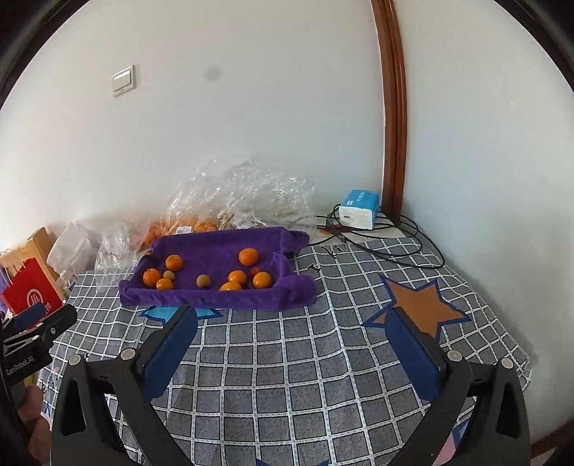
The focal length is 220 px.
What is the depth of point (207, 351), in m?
0.29
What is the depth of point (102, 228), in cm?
60.5
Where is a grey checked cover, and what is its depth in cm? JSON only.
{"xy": [304, 385], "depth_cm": 23.8}
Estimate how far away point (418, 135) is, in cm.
48.7
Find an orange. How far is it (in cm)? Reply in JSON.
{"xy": [248, 256], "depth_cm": 44.3}
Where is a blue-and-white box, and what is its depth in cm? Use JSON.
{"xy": [359, 208], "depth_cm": 53.1}
